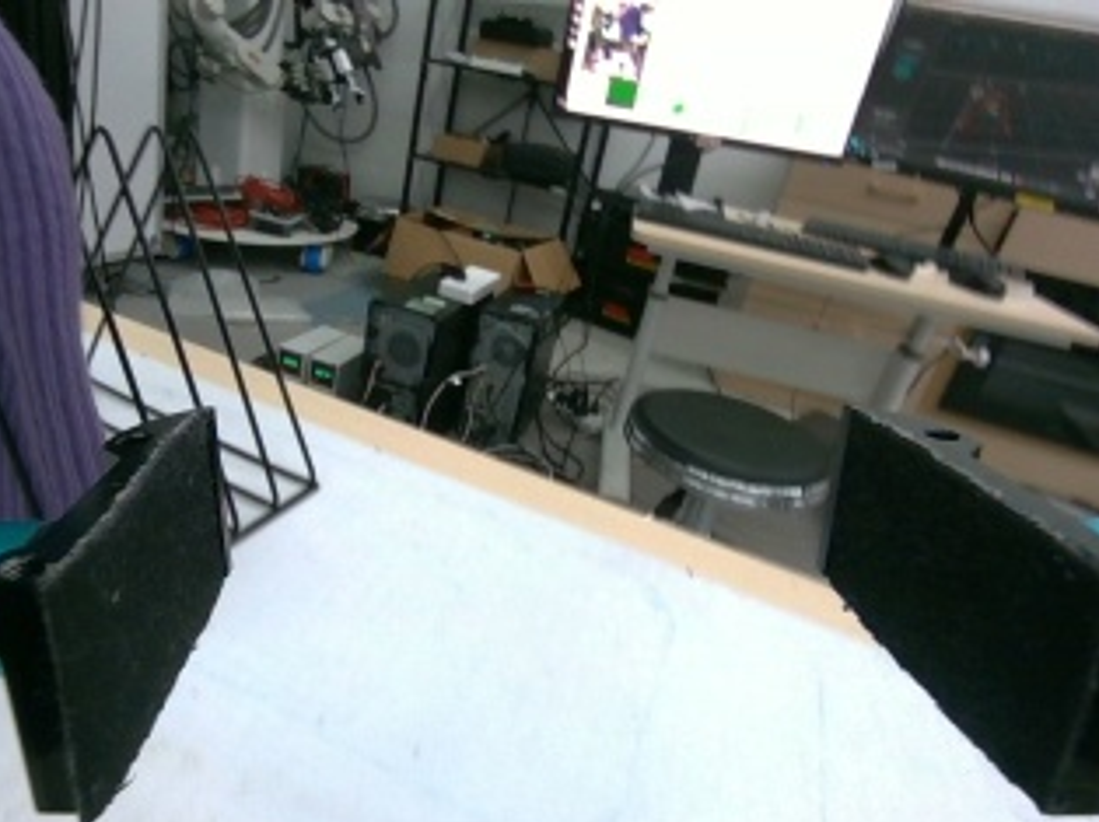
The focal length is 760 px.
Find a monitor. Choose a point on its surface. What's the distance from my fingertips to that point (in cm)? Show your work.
Where the fingertips would meet: at (505, 462), depth: about 11.2 cm
Monitor: at (747, 71), depth: about 153.3 cm
Forward = object depth - fingertip depth = 153.3 - 11.2 = 142.1 cm
Right of the fingertips: about 60.3 cm
Down from the fingertips: about -70.9 cm
Distance = sqrt(forward^2 + right^2 + down^2) = sqrt(142.1^2 + 60.3^2 + (-70.9)^2) = 169.9 cm
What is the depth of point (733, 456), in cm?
112.0
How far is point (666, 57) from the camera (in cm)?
156.3
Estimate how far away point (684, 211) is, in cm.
153.9
